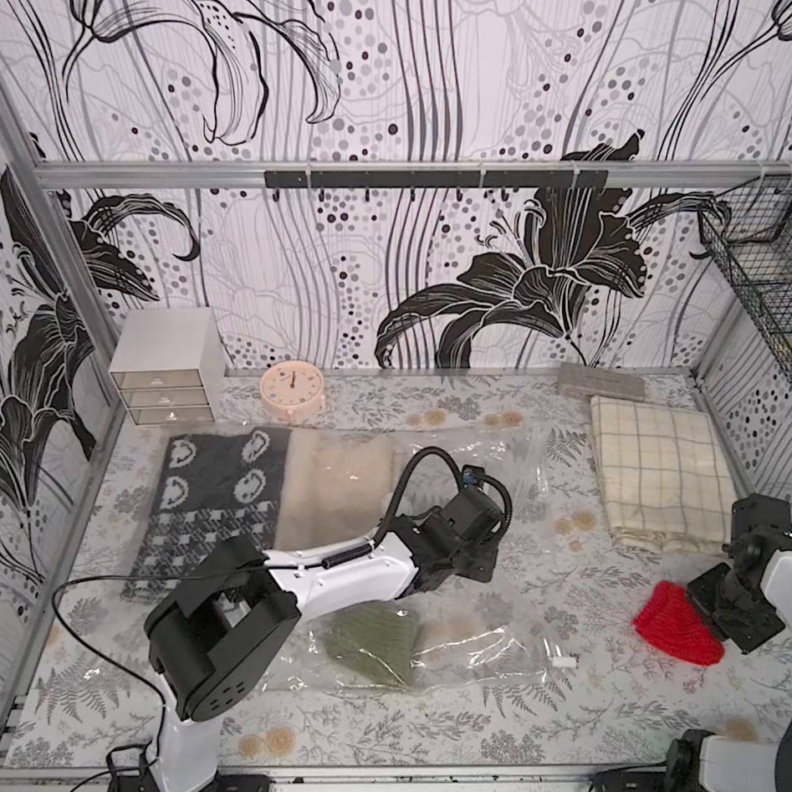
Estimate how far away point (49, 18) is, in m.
0.78
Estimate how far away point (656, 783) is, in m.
0.76
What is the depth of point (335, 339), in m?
1.23
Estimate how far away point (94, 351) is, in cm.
117.8
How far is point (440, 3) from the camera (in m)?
0.78
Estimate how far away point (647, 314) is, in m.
1.18
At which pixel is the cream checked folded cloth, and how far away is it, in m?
(662, 467), 1.023 m
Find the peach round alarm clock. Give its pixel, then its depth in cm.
(292, 391), 117.0 cm
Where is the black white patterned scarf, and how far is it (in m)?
(216, 490), 1.007 m
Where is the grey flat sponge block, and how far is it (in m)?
(575, 378), 1.180 m
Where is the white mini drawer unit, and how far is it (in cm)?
(168, 365), 105.7 cm
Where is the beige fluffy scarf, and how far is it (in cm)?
(338, 486), 101.1 cm
